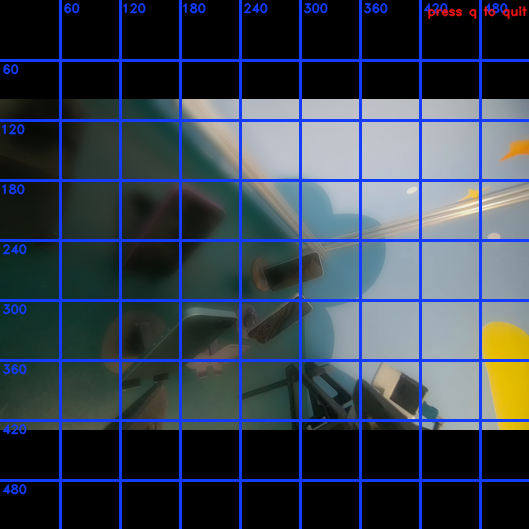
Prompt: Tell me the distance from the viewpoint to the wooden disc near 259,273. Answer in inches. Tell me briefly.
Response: Looks like 20.2 inches.

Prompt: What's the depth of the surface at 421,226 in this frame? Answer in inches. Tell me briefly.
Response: It's 24.7 inches away.

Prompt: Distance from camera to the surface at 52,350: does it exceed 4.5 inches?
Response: yep

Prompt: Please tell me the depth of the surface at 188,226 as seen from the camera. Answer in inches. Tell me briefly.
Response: It's 8.9 inches away.

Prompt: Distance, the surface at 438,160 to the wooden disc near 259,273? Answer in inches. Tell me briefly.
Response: Approximately 19.7 inches.

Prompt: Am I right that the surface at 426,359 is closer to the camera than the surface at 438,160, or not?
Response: nope

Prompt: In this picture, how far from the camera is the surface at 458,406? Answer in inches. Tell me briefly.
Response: I'd say 20.0 inches.

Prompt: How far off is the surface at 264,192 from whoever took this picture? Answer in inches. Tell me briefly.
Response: I'd say 18.7 inches.

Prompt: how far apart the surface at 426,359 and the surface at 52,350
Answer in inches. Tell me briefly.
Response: It's about 32.8 inches.

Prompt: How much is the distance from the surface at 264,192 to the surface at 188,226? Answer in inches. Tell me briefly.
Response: About 12.1 inches.

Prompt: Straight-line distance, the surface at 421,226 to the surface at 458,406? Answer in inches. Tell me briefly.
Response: That's roughly 20.0 inches.

